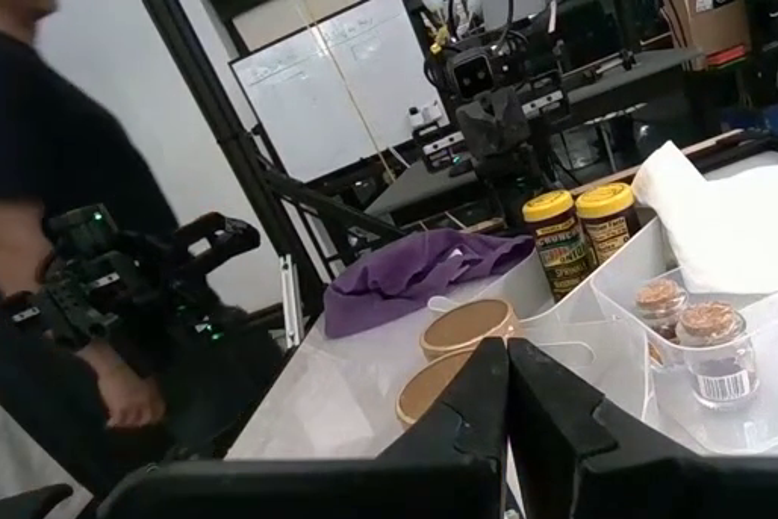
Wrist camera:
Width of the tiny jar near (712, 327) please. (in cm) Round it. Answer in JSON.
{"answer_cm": 4}
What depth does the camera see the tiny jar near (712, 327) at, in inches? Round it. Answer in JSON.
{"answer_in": 11}
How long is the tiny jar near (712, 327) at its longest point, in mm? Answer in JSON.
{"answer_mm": 68}
